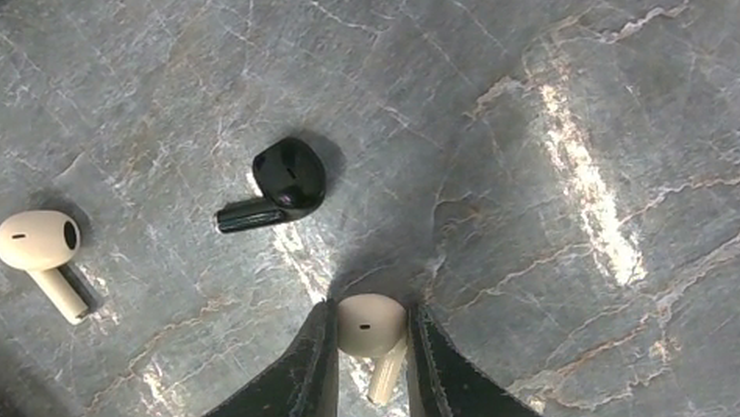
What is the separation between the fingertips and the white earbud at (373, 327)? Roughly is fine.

Roughly 5 millimeters.

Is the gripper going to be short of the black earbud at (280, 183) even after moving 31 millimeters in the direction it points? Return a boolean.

false

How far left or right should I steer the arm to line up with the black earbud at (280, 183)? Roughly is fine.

Around 21 millimeters to the left.

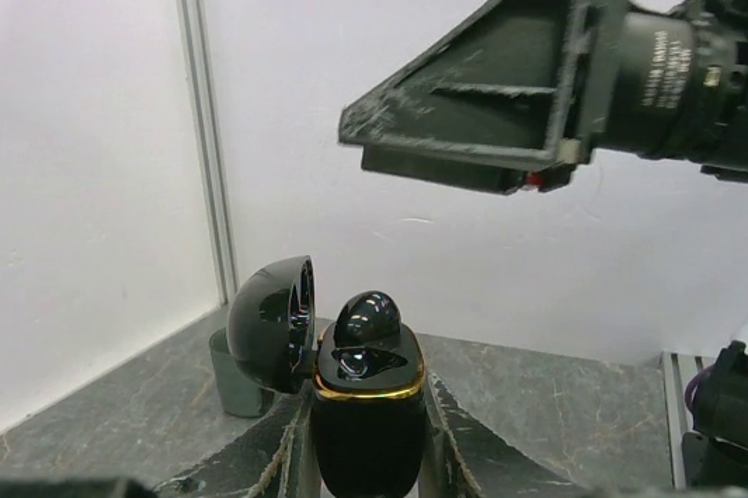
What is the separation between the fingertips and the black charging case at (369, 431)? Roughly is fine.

Roughly 38 millimeters.

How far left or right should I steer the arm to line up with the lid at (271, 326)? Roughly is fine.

Around 19 millimeters to the left.

